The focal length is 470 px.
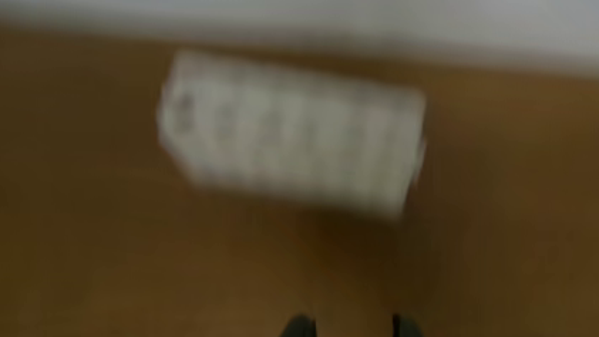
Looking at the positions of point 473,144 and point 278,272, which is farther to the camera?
point 473,144

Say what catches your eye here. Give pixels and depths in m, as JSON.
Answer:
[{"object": "rack", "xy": [292, 132], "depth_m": 0.326}]

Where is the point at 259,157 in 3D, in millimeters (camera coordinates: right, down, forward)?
(-27, -7, 333)

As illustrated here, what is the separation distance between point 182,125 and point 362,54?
0.671 ft

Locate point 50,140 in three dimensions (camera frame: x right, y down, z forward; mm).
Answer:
(-218, -24, 442)

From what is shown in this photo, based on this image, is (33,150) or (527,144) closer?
(527,144)

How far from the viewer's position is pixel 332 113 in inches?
12.95

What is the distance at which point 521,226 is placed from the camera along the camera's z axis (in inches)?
14.77

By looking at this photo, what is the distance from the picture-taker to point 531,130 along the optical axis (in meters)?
0.41

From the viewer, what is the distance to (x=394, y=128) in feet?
1.05

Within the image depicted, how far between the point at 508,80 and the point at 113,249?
38.8 cm

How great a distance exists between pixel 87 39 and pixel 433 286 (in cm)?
40.3

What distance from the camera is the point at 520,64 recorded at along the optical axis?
44.1cm

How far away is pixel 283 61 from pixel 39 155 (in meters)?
0.23

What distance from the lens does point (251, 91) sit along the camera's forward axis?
13.48 inches

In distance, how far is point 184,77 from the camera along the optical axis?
353 millimetres

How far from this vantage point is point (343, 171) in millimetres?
319

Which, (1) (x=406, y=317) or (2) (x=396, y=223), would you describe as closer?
(1) (x=406, y=317)
